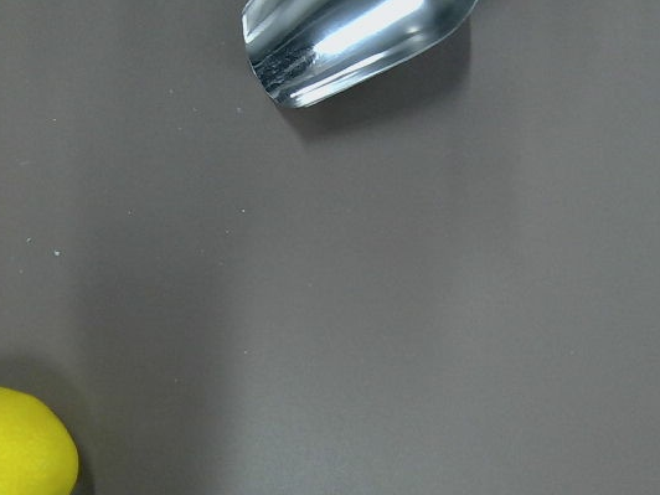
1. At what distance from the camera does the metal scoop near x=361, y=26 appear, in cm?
32.9 cm
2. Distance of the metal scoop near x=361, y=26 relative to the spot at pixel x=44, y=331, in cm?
26.4 cm
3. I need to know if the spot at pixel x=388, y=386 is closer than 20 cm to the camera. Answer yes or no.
no
